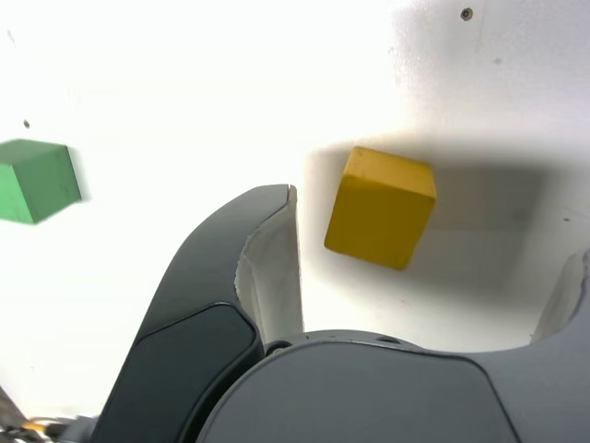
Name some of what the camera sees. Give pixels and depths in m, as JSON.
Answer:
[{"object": "yellow cube", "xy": [380, 206], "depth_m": 0.156}]

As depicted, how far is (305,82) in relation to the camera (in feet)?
0.58

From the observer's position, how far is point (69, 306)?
12.69 inches

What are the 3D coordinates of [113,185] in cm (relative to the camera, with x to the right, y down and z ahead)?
(-12.0, -2.4, 24.1)

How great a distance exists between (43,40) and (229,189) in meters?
0.13

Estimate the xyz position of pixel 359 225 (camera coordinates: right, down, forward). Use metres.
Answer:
(0.030, 0.002, 0.163)

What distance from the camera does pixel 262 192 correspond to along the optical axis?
112mm

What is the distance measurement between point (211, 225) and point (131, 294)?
230mm

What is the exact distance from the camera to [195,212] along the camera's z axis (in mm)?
234

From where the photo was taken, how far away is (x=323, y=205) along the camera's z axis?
207mm

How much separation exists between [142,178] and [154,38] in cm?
8.5

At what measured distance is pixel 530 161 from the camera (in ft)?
0.55

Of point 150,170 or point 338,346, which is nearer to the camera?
point 338,346

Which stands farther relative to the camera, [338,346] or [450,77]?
[450,77]

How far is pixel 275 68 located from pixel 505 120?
111 mm

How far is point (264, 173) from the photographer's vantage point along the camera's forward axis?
20.8 centimetres

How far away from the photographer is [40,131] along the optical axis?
235 millimetres

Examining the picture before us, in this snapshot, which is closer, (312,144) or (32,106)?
(312,144)
